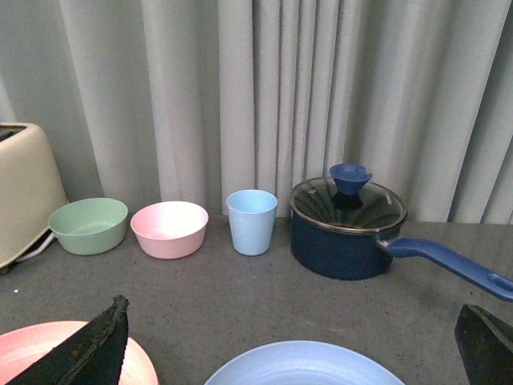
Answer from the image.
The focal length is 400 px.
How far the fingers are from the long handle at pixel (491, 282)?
0.399m.
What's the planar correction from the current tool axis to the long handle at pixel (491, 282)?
0.240m to the right, 0.190m down.
